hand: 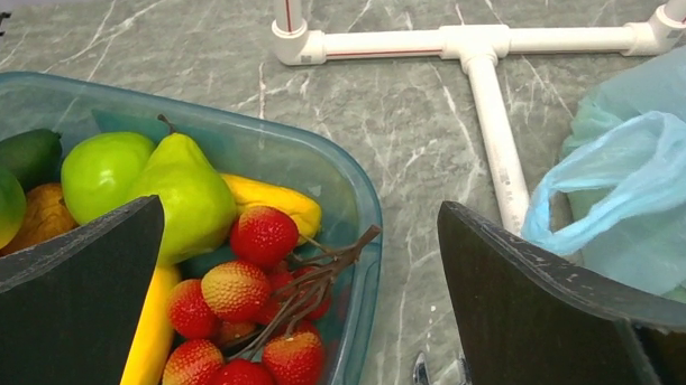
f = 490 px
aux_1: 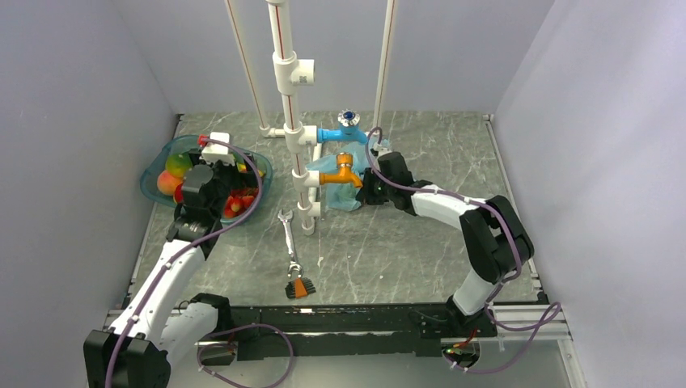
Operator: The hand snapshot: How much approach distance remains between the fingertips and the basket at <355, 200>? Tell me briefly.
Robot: Approx. 10 centimetres.
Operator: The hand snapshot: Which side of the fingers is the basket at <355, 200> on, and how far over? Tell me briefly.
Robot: Roughly 3 centimetres to the right for the basket at <355, 200>.
